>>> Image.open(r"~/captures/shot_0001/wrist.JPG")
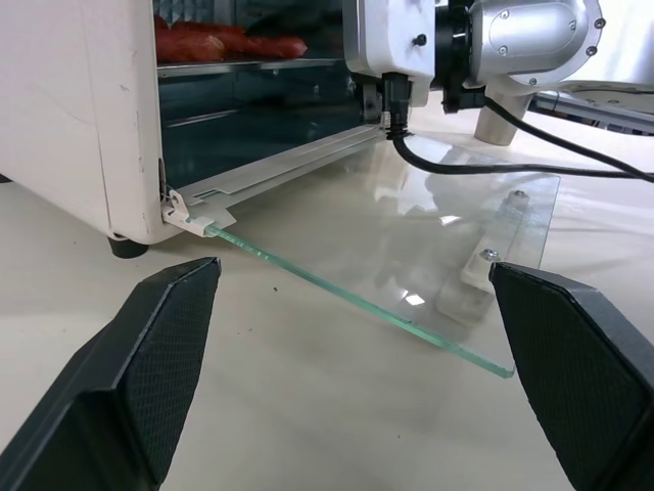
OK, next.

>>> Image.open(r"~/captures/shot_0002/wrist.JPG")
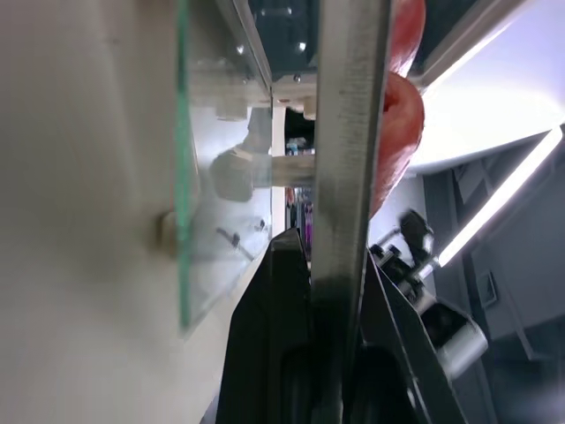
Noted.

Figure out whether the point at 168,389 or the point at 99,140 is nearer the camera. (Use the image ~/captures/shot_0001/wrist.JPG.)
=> the point at 168,389
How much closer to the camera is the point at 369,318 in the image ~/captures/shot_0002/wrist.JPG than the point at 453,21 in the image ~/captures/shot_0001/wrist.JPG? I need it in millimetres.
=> 150 mm
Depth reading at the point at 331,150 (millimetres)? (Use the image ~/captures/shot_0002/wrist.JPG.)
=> 55 mm
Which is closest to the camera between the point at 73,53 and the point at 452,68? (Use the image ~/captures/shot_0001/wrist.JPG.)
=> the point at 73,53
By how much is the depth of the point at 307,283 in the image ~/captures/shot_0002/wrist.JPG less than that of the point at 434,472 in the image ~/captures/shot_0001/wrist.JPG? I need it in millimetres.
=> 58 mm
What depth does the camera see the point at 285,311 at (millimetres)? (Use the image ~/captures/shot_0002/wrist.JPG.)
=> 63 mm
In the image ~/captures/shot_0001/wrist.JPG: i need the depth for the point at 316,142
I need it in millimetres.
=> 247 mm
